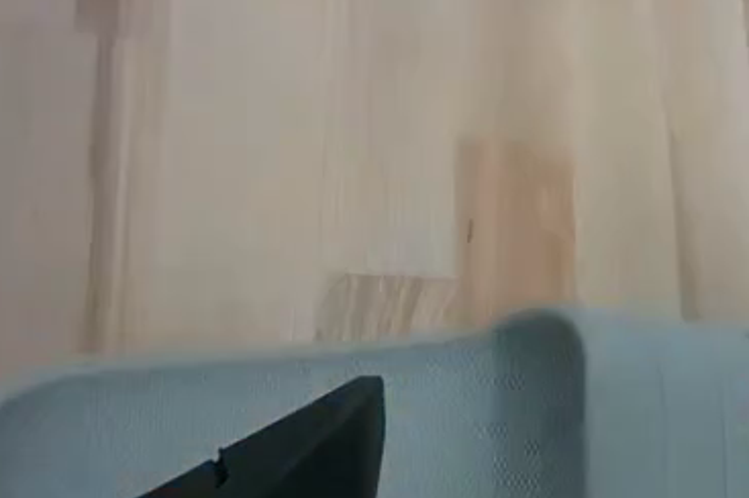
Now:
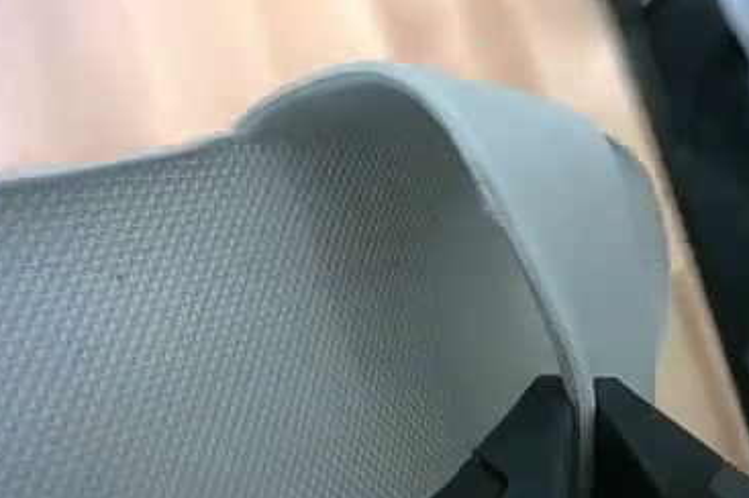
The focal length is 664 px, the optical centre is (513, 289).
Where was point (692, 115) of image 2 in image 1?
out of view
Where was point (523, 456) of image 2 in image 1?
on the gripper
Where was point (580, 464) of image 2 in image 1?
on the gripper
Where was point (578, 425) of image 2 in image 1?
on the gripper
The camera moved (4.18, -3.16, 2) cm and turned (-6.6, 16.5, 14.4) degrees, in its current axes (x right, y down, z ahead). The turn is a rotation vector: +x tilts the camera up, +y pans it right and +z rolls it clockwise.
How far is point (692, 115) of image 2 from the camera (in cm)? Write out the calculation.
Same point in image 1: out of view, so can't triangulate
Depth ≈ 35.7 cm
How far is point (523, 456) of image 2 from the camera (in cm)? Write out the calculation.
Same point in image 1: it moves with the camera, so can't triangulate
Depth ≈ 7.6 cm
